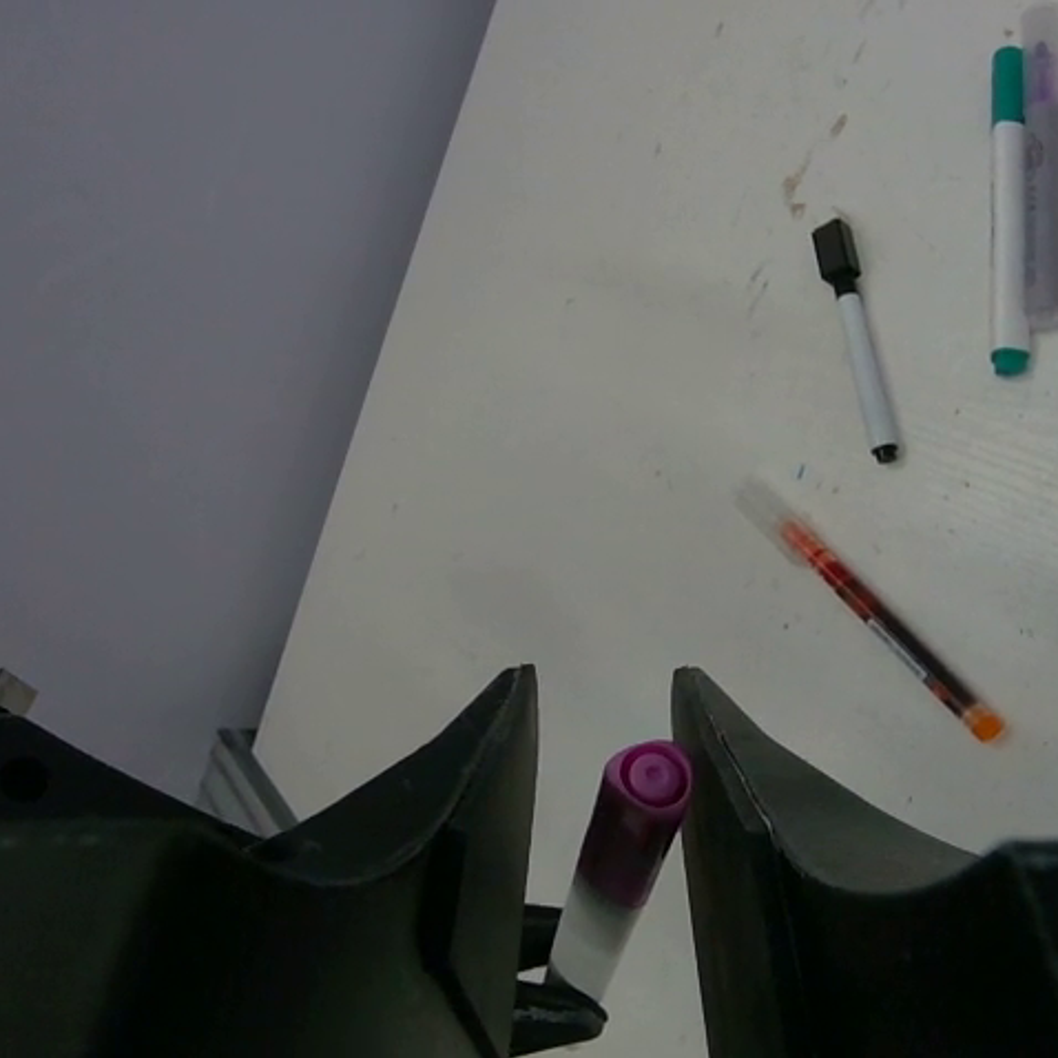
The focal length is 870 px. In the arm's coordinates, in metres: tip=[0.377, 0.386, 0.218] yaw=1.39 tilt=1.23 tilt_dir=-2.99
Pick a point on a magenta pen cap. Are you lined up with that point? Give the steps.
Magenta pen cap: pixel (645, 791)
Going straight down, the gripper lands at: (1021, 692)
Offset right in the image ≈ 0.022 m (measured parallel to the ground, though from here the point appears left of the landing spot)
Offset up in the image ≈ -0.022 m
Image right, in the arm's axes = (cos(yaw), sin(yaw)) = (cos(1.39), sin(1.39)) = (0.180, 0.984)
Image up, in the arm's axes = (-sin(yaw), cos(yaw)) = (-0.984, 0.180)
Move = offset right × image right + offset up × image up = 0.022 × (0.180, 0.984) + (-0.022) × (-0.984, 0.180) = (0.026, 0.018) m
Goal = tip + move = (0.377, 0.386) + (0.026, 0.018) = (0.403, 0.404) m
Length of the move = √(0.026² + 0.018²) = 0.032 m
Lined up (within 0.02 m)? 0.032 ≥ 0.02, so no
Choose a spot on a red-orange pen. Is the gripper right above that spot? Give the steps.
Red-orange pen: pixel (793, 532)
Going straight down, the gripper lands at: (1021, 692)
Offset right in the image ≈ -0.079 m
Offset up in the image ≈ 0.067 m
Image right, in the arm's axes = (cos(yaw), sin(yaw)) = (cos(1.39), sin(1.39)) = (0.180, 0.984)
Image up, in the arm's axes = (-sin(yaw), cos(yaw)) = (-0.984, 0.180)
Move = offset right × image right + offset up × image up = -0.079 × (0.180, 0.984) + 0.067 × (-0.984, 0.180) = (-0.080, -0.066) m
Goal = tip + move = (0.377, 0.386) + (-0.080, -0.066) = (0.297, 0.320) m
Length of the move = √((-0.080)² + (-0.066)²) = 0.104 m
Lined up (within 0.02 m)? 0.104 ≥ 0.02, so no
